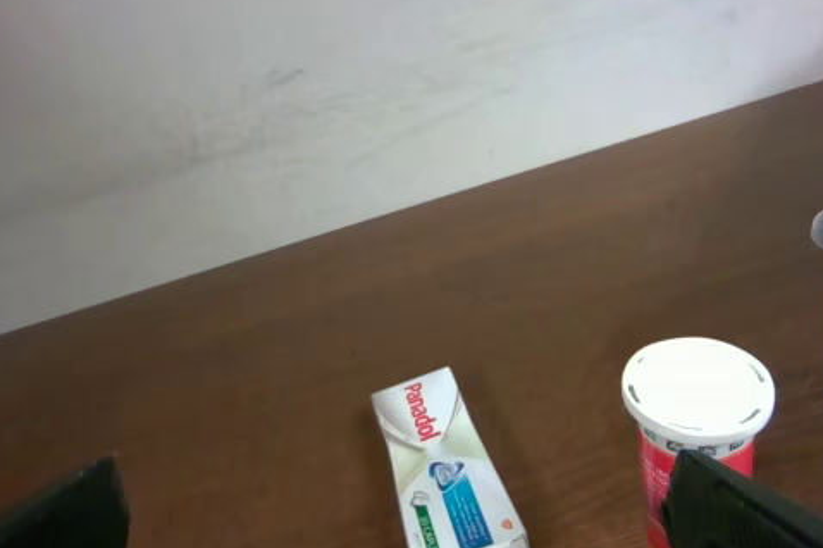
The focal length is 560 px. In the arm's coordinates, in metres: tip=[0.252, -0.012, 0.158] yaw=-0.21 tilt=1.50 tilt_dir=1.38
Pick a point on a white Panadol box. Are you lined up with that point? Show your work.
White Panadol box: pixel (462, 524)
Going straight down, the gripper lands: below the image
Gap right in the image ≈ -0.010 m
Gap up in the image ≈ 0.095 m
Image right, in the arm's axes = (cos(yaw), sin(yaw)) = (cos(-0.21), sin(-0.21)) = (0.978, -0.208)
Image up, in the arm's axes = (-sin(yaw), cos(yaw)) = (0.208, 0.978)
Move = gap right × image right + gap up × image up = -0.010 × (0.978, -0.208) + 0.095 × (0.208, 0.978) = (0.010, 0.095) m
New position = tip + move = (0.252, -0.012) + (0.010, 0.095) = (0.262, 0.083) m
Length of the move = √(0.010² + 0.095²) = 0.096 m
Lined up (within 0.02 m)? 0.096 ≥ 0.02, so no
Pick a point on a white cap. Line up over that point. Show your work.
White cap: pixel (696, 381)
Going straight down, the gripper lands: below the image
Gap right in the image ≈ 0.071 m
Gap up in the image ≈ 0.047 m
Image right, in the arm's axes = (cos(yaw), sin(yaw)) = (cos(-0.21), sin(-0.21)) = (0.978, -0.208)
Image up, in the arm's axes = (-sin(yaw), cos(yaw)) = (0.208, 0.978)
Move = gap right × image right + gap up × image up = 0.071 × (0.978, -0.208) + 0.047 × (0.208, 0.978) = (0.079, 0.031) m
New position = tip + move = (0.252, -0.012) + (0.079, 0.031) = (0.331, 0.019) m
Length of the move = √(0.079² + 0.031²) = 0.085 m
Lined up before the move (within 0.02 m)? 0.085 ≥ 0.02, so no
